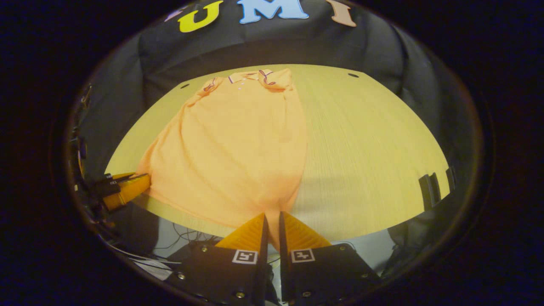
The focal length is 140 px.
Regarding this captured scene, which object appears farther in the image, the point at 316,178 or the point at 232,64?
the point at 232,64

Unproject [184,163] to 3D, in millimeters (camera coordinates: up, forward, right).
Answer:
(-14, 194, -146)

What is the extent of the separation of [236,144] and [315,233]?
180 millimetres

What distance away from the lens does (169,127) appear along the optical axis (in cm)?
26.0

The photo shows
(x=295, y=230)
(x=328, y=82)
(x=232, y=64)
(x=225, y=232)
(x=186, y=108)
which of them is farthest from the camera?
(x=232, y=64)

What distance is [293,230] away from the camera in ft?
0.334

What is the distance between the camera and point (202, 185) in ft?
0.560

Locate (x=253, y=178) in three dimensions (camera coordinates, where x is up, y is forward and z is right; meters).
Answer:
(-0.033, 0.173, -0.024)

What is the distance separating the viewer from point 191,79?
1.931 feet

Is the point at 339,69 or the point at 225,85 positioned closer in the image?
the point at 225,85

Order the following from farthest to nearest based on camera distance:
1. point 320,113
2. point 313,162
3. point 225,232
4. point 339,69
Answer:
point 339,69 → point 320,113 → point 313,162 → point 225,232

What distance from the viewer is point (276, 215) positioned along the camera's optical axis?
0.454 ft

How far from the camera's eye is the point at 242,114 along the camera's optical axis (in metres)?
0.264

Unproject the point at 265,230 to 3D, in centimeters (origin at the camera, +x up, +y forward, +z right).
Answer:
(-7.5, 10.6, -0.6)

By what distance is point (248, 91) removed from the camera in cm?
33.3

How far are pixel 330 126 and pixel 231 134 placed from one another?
0.178m

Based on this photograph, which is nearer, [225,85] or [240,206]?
[240,206]

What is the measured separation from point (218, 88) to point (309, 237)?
489 millimetres

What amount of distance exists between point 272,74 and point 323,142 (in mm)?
365

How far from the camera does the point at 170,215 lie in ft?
0.484

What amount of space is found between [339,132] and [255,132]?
0.146 metres

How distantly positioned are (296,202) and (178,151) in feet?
0.736

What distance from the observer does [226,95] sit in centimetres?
33.2
